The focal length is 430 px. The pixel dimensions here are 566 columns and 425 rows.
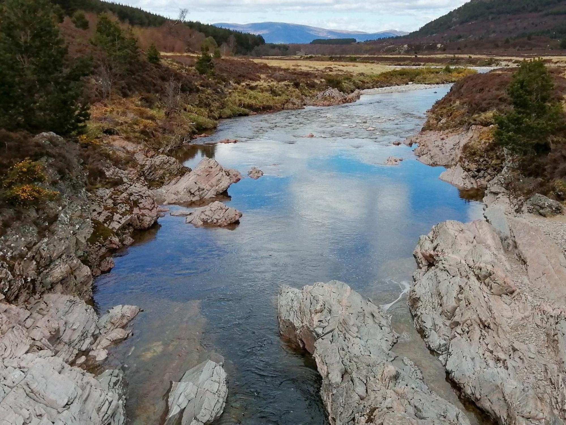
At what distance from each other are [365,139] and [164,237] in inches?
1372

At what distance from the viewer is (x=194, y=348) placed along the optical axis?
18.2m

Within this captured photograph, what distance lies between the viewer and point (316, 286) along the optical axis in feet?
65.6

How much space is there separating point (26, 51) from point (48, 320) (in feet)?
70.0

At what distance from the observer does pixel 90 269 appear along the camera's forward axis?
23.8 meters

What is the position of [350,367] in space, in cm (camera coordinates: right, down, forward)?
(247, 567, 1570)

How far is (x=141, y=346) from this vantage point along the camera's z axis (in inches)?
722

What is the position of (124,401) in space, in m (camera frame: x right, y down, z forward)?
(-5.62, 6.72, 15.18)

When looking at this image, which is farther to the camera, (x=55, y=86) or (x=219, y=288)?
(x=55, y=86)

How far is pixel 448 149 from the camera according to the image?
4641cm

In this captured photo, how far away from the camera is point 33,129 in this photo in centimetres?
2803

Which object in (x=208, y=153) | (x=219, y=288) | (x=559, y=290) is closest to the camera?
(x=559, y=290)

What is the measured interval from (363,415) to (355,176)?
29.5 m

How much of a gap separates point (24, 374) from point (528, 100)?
1349 inches

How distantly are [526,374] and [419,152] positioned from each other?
36591mm

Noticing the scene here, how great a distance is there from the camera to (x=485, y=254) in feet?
67.6

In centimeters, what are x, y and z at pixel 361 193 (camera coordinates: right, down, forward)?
(671, -164, 3653)

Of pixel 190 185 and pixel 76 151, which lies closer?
pixel 76 151

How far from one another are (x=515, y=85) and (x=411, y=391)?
1057 inches

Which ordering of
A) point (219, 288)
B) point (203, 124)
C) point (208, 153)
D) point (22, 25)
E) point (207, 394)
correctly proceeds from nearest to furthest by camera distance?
1. point (207, 394)
2. point (219, 288)
3. point (22, 25)
4. point (208, 153)
5. point (203, 124)

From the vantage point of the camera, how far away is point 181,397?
1488 centimetres

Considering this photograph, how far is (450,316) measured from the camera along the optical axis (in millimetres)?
18547

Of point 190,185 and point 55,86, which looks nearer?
point 55,86
